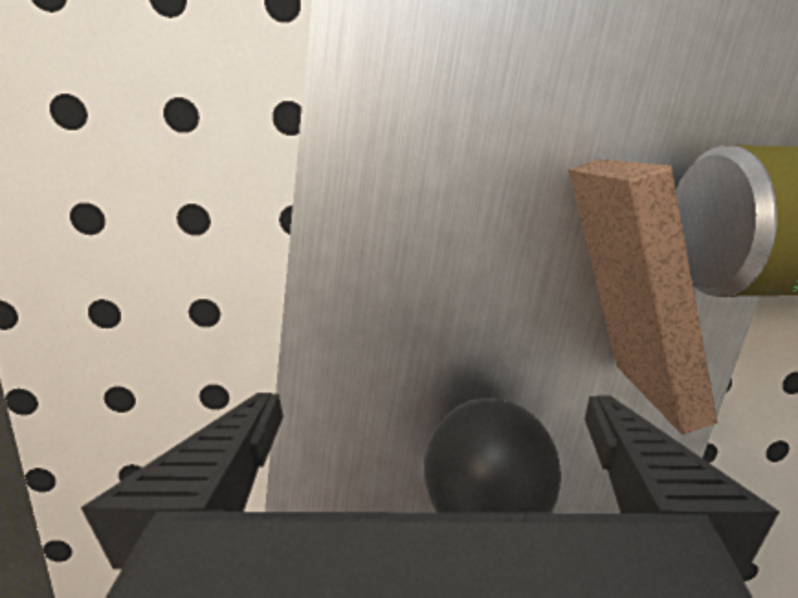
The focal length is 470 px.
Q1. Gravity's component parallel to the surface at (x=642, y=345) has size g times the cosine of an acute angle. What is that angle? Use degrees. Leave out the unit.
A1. 0

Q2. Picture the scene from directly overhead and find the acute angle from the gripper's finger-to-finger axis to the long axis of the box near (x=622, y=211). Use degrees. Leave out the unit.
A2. 71

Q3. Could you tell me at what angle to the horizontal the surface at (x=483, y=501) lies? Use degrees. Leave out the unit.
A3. 23

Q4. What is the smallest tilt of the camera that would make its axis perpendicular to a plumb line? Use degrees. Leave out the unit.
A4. 71

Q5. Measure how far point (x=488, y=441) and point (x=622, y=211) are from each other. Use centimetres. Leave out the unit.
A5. 11.3

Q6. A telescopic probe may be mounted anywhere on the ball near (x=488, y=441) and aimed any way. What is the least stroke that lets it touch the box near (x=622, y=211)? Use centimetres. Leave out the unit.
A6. 5.0

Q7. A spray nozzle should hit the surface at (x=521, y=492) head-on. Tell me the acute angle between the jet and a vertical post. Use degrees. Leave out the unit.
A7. 24

